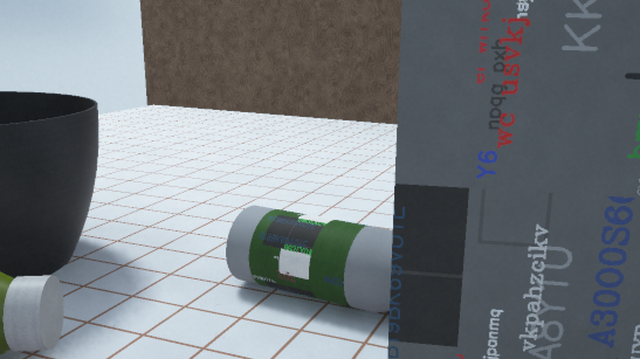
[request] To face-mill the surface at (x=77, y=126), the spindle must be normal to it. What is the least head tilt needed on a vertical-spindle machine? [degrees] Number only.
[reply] 89
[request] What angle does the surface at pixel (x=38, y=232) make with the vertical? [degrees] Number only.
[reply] 17
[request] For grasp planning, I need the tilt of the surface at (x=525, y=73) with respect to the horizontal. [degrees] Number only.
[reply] 90
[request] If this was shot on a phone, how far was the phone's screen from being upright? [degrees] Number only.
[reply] 14
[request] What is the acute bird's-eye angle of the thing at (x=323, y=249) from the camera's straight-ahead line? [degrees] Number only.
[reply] 60
